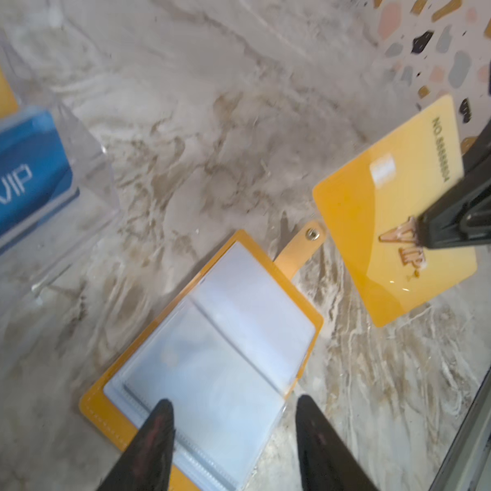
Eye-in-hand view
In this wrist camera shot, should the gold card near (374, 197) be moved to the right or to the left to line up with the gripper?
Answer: left
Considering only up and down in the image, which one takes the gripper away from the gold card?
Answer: down
